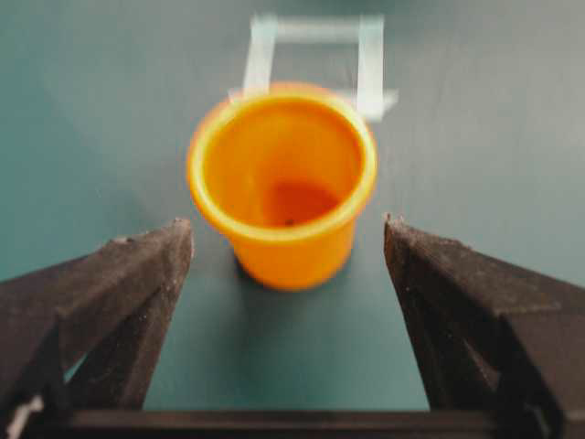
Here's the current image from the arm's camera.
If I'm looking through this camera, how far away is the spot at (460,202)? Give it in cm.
22.0 cm or so.
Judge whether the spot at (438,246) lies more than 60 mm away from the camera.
yep
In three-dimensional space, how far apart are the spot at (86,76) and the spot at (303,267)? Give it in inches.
Best guess: 6.3 in.
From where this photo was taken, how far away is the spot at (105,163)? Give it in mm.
Estimated at 243 mm.
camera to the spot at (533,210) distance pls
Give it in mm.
Somewhere near 216 mm.
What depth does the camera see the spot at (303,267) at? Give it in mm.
It's roughly 178 mm from the lens.
